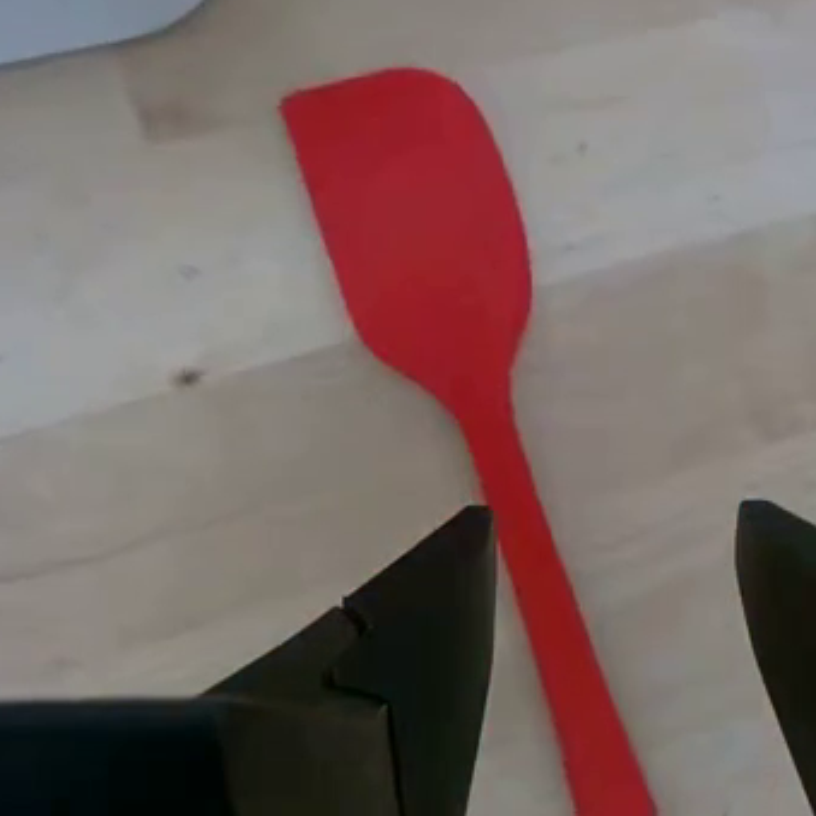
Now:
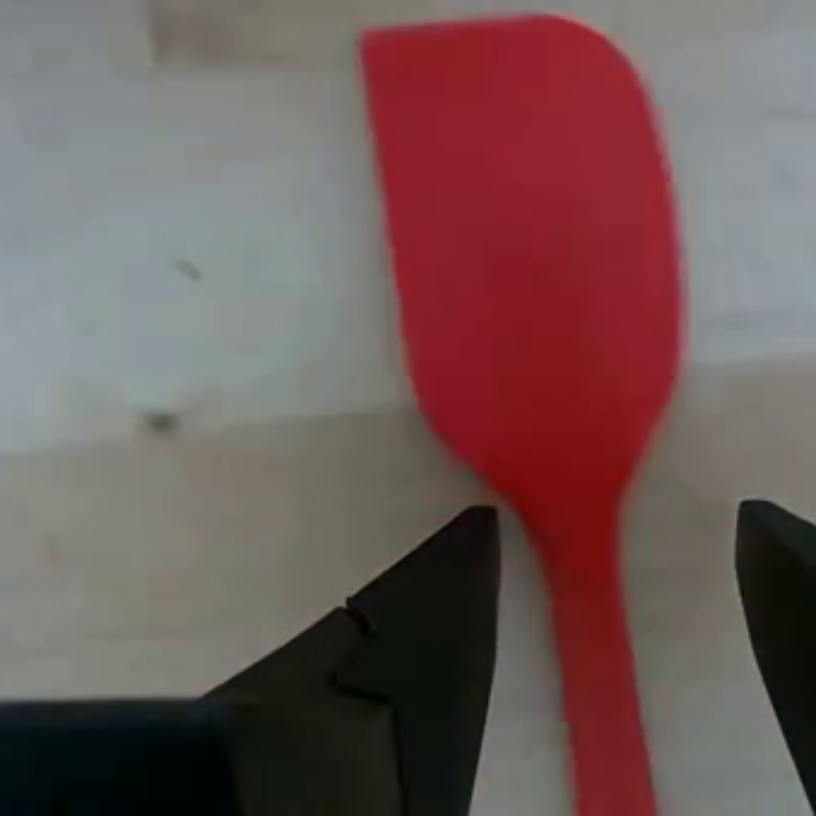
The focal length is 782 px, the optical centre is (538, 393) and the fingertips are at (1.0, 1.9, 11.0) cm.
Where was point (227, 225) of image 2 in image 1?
[211, 239]
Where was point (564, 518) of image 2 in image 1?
[470, 399]
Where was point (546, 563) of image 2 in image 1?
[463, 429]
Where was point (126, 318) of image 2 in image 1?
[153, 311]
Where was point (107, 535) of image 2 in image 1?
[164, 461]
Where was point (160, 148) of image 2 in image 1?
[158, 195]
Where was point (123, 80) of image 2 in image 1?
[126, 154]
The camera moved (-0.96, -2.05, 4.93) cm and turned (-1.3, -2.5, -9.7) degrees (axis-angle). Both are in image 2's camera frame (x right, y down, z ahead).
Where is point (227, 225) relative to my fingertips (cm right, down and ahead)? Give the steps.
Match in image 1: (211, 239)
Lens distortion: small
Without the rotation = (211, 239) rotated by (1.3, 2.5, 9.7) degrees = (280, 174)
Shift in x = 280 - 227 = 53 px
Pixels from centre = 280 - 538 = -258 px
Depth = (focal length * move right - pixels from centre * move ahead) / shift = (782 * (-0.96) - (-258) * 4.93) / 53 = (-750.72 - (-1271.94)) / 53 = 521.22 / 53 = 9.8 cm
Right of the camera = (x - centre x) * depth / focal length = (227 - 538) * 9.8 / 782 = -3.9 cm
Down from the camera = (y - centre y) * depth / focal length = (225 - 393) * 9.8 / 782 = -2.1 cm
Offset = (right, down, depth) - fingertips = (-3.9, -2.1, 9.8) - (1.0, 1.9, 11.0) = (-4.9, -4.0, -1.2) cm
If I closed now, would that point be between the fingertips? no
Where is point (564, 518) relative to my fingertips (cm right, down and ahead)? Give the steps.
Match in image 1: (470, 399)
Lens distortion: small
Without the rotation = (470, 399) rotated by (1.3, 2.5, 9.7) degrees = (506, 373)
Shift in y = 373 - 518 = -145 px
Pixels from centre = 373 - 393 = -20 px
Depth = (focal length * move down - pixels from centre * move ahead) / shift = (782 * (-2.05) - (-20) * 4.93) / (-145) = (-1603.1 - (-98.6)) / (-145) = -1504.5 / (-145) = 10.4 cm
Right of the camera = (x - centre x) * depth / focal length = (564 - 538) * 10.4 / 782 = 0.3 cm
Down from the camera = (y - centre y) * depth / focal length = (518 - 393) * 10.4 / 782 = 1.7 cm
Offset = (right, down, depth) - fingertips = (0.3, 1.7, 10.4) - (1.0, 1.9, 11.0) = (-0.7, -0.2, -0.6) cm
If I closed now, would that point be between the fingertips? yes
